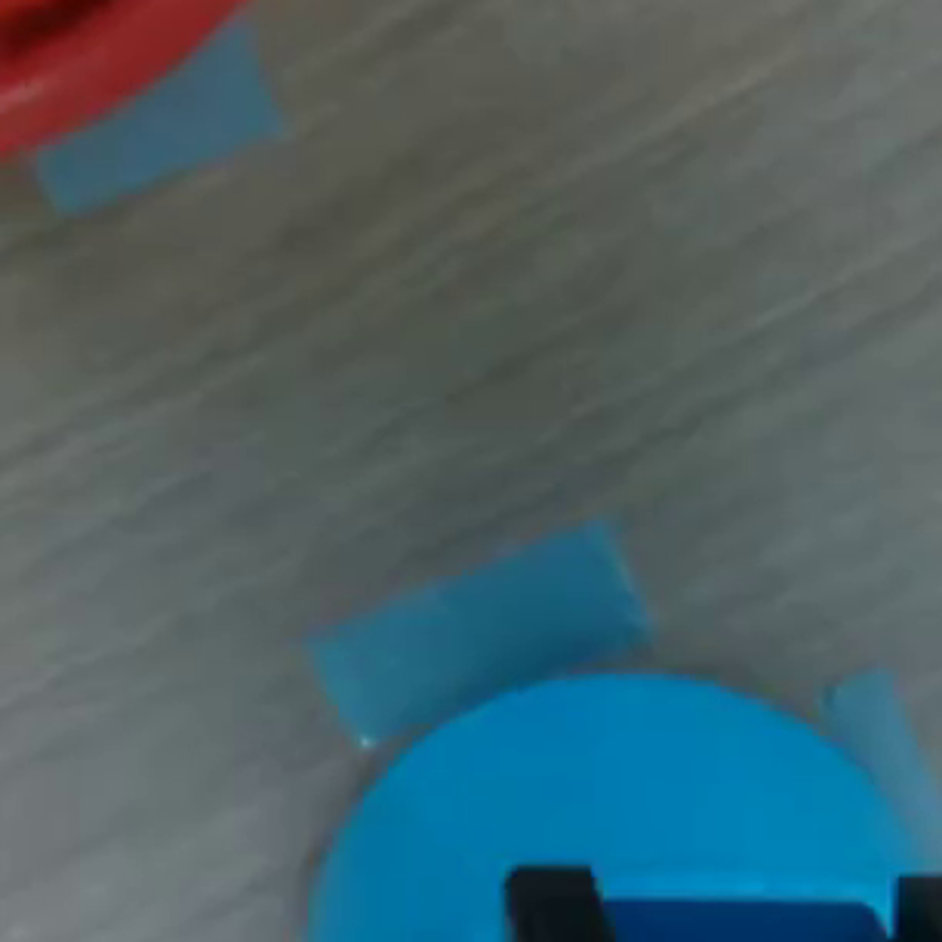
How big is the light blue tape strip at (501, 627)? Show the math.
Physical size: about 4.3 cm
Edge pixels: (329, 693), (629, 580)
Apparent size = sqrt((629 - 329)^2 + (693 - 580)^2) = 321 px
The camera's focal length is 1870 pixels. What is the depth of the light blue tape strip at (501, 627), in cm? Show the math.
Depth = focal length * physical size / apparent size = 1870 * 4.3 / 321 = 25.0 cm
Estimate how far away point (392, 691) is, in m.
0.26
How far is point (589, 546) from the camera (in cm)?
25.0
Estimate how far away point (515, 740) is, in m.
0.23
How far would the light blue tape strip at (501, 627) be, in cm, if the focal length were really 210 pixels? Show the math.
Depth = focal length * physical size / apparent size = 210 * 4.3 / 321 = 2.8 cm
